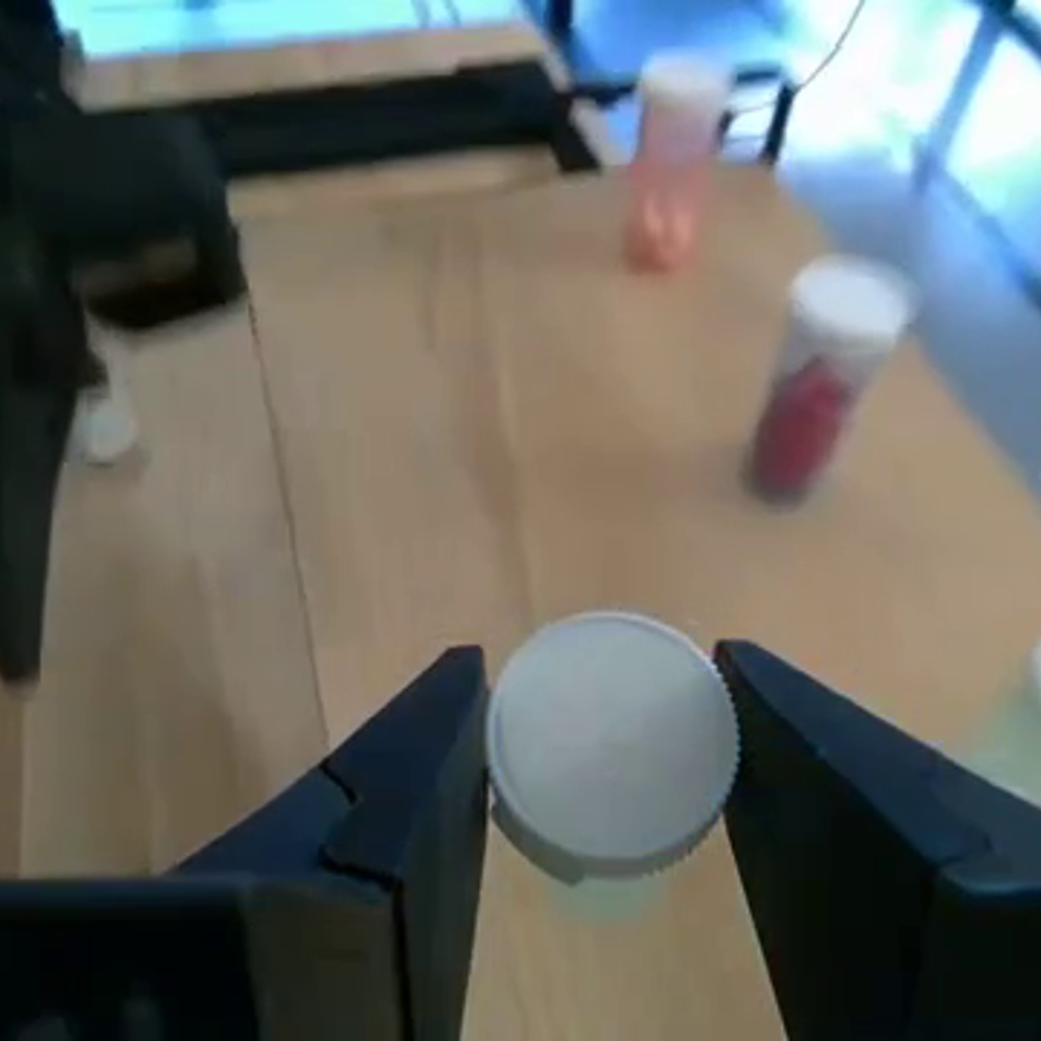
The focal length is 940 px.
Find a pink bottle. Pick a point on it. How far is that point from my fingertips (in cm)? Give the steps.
Where the fingertips would meet: at (615, 679), depth ≈ 10.9 cm
Pink bottle: at (686, 82), depth ≈ 26.7 cm
Ahead = object depth - fingertip depth = 26.7 - 10.9 = 15.8 cm
Right of the fingertips ≈ 3.6 cm
Down from the fingertips ≈ -14.3 cm
Straight-line distance = √(ahead² + right² + down²) = √(15.8² + 3.6² + (-14.3)²) = 21.6 cm
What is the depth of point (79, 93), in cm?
62.4
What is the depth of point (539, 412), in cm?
26.5
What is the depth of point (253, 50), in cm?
67.3
